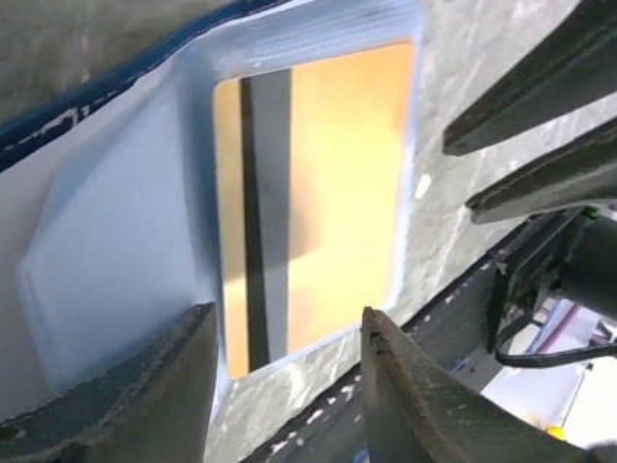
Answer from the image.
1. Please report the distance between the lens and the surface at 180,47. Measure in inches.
5.2 in
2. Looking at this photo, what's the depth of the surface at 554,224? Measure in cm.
39.9 cm
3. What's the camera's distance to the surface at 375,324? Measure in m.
0.126 m
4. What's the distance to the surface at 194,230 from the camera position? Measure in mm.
142 mm
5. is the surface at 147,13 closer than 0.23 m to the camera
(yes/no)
yes
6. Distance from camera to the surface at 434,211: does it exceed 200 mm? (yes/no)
yes
